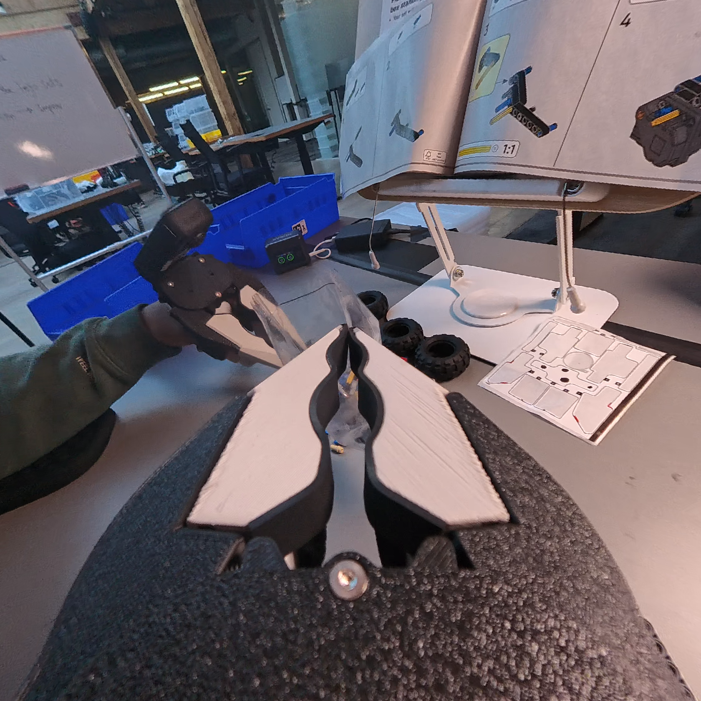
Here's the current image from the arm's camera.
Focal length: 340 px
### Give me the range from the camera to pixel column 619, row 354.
around 12.0 inches

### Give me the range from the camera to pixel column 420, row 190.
around 12.6 inches

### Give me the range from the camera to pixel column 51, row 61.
around 71.6 inches

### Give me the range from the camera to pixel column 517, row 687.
around 1.6 inches

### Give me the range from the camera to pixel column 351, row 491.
around 10.7 inches

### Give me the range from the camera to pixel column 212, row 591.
around 1.9 inches

